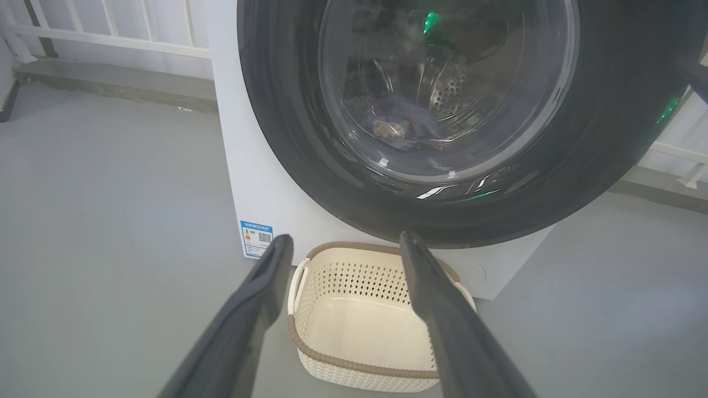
Query: If I'm looking through this camera, how far away is the machine at (x=243, y=166)?
Result: Around 46.0 cm.
Query: Looking at this photo, what's the depth of the spot at pixel (x=185, y=88)?
Result: Around 122.8 cm.
Query: The door at (x=277, y=110) is less than 83 cm from camera, true? (Y/N)
Result: Y.
Query: Calculate the distance from the clothes at (x=407, y=124) to the door at (x=277, y=110).
Result: Around 21.1 cm.
Query: What depth would a depth sensor at the camera report for the spot at pixel (x=540, y=154)?
Result: Around 35.5 cm.
